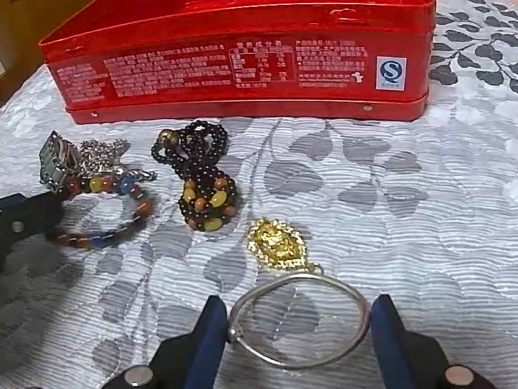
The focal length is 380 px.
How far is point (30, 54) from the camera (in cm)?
114.2
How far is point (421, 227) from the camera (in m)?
0.15
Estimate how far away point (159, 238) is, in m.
0.16
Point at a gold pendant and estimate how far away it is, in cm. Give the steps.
Location: (277, 244)
Opposite edges: (283, 270), (288, 224)
Apparent size = √((288 - 283)² + (270 - 224)²) = 46 px
Physical size ≈ 2.0 cm
Distance = focal length · physical size / apparent size = 380 · 2.0 / 46 = 16.5 cm
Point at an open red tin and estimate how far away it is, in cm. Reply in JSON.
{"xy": [237, 70], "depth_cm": 18.9}
